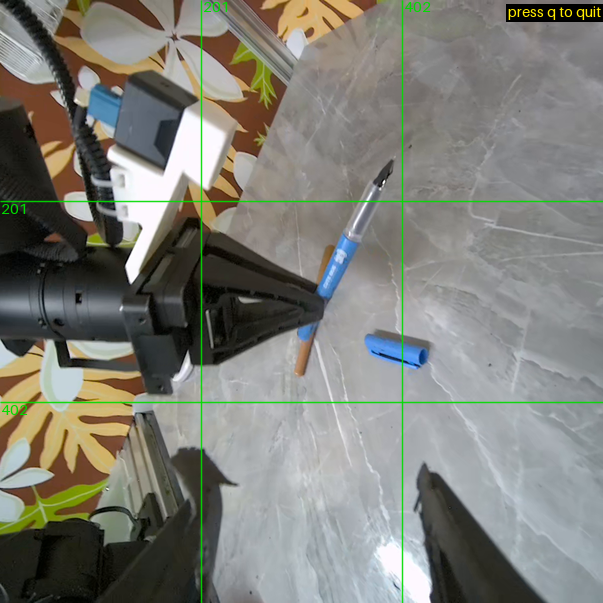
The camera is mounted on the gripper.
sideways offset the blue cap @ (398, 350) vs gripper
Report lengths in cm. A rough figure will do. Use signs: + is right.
7
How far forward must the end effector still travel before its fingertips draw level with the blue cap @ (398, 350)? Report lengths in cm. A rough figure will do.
16
